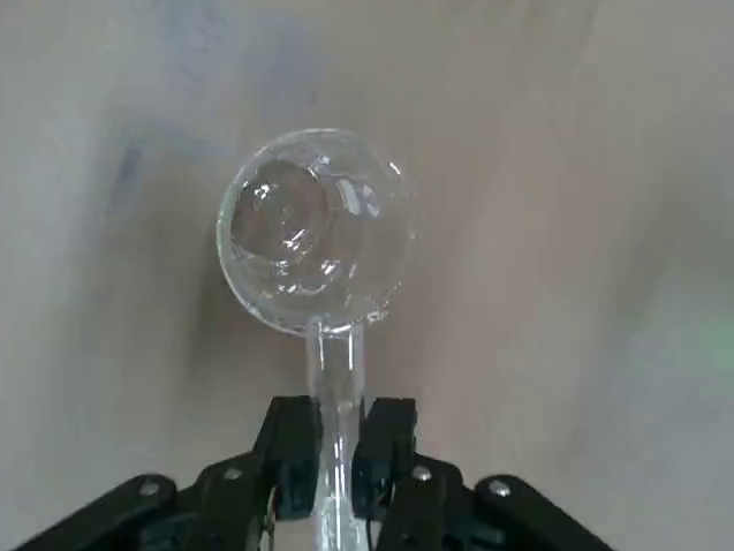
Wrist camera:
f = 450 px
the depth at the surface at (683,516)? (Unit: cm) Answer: Approximately 47.0 centimeters.
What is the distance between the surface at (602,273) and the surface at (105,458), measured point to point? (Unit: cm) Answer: Approximately 36.4 centimeters.
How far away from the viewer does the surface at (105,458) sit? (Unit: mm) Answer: Approximately 247 millimeters.
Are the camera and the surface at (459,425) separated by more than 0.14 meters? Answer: Yes.
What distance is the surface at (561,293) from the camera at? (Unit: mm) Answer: Approximately 340 millimeters.
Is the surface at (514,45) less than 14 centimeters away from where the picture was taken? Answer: No.
